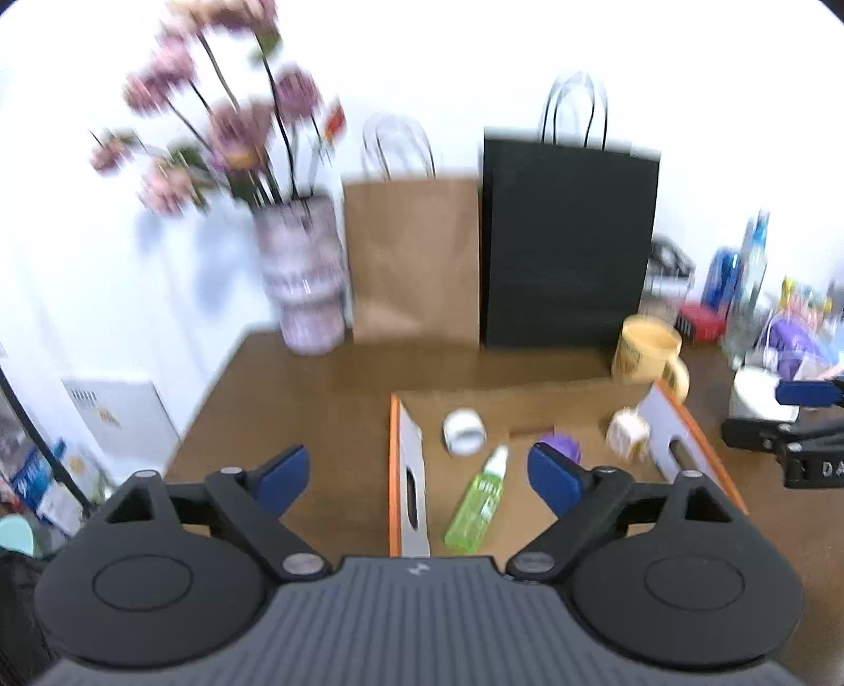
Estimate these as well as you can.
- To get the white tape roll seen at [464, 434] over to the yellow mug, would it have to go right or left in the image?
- Right
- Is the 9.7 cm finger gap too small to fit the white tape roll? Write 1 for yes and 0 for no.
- 0
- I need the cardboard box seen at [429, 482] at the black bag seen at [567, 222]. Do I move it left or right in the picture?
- Right
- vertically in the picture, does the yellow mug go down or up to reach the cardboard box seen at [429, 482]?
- Down
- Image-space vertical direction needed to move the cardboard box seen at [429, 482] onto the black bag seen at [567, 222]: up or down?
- Up
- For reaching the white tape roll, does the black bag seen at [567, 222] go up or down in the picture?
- Down
